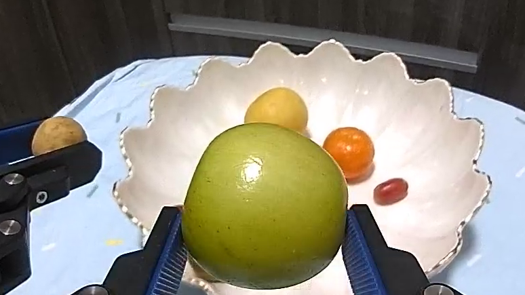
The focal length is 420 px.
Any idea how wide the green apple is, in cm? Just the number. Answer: 4.1
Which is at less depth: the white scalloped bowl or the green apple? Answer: green apple
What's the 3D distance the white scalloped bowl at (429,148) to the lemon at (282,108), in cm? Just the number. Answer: 13.1
